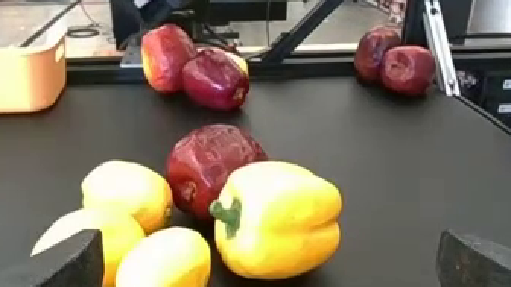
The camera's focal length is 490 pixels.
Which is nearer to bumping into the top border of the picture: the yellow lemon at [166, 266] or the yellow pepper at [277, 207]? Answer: the yellow pepper
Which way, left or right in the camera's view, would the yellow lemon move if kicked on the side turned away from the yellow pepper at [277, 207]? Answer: right
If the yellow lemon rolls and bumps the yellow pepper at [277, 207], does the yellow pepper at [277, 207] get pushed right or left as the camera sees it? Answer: right
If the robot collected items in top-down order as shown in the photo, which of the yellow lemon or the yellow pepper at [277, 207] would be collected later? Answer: the yellow lemon
